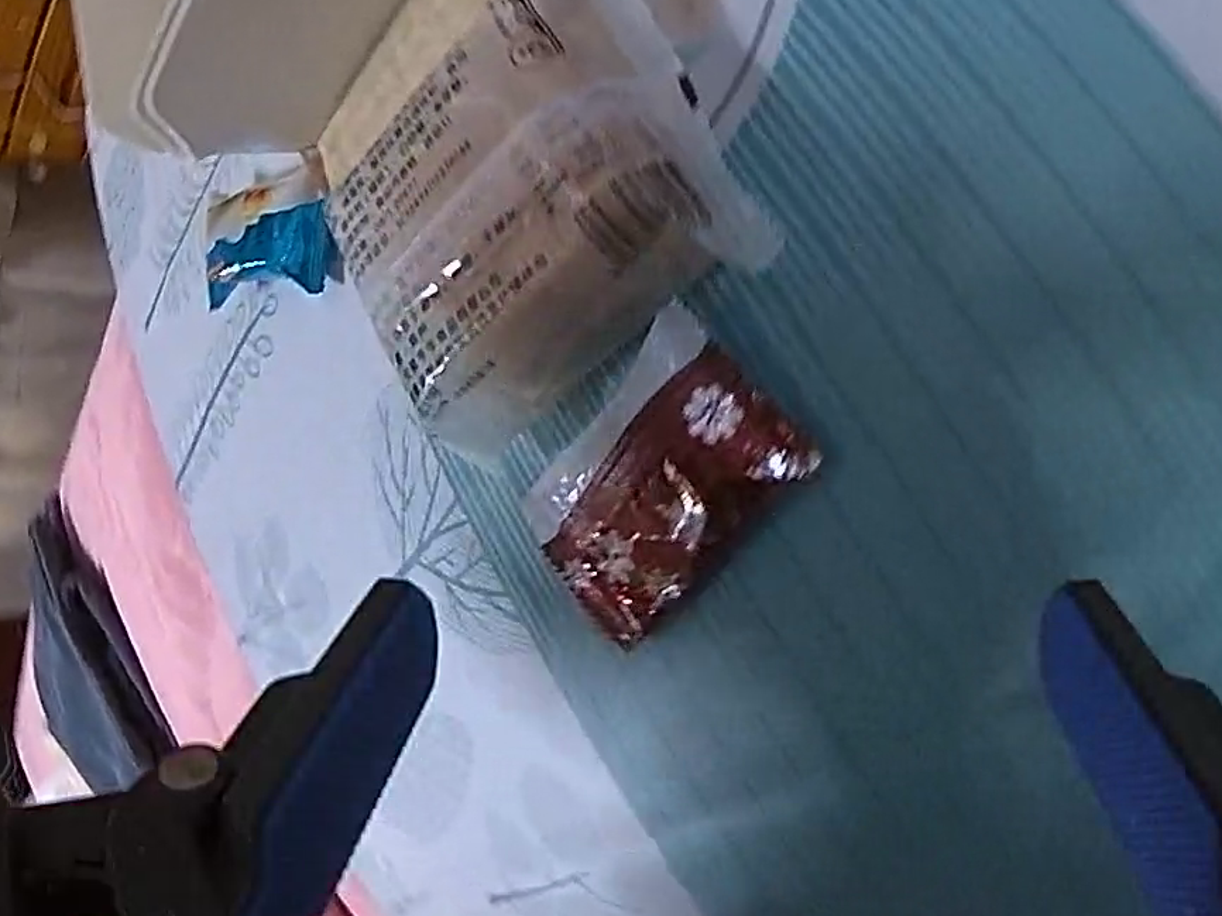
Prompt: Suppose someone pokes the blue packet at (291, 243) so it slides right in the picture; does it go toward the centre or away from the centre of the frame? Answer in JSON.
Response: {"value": "toward the centre"}

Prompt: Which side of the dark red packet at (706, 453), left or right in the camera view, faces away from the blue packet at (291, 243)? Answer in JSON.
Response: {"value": "right"}

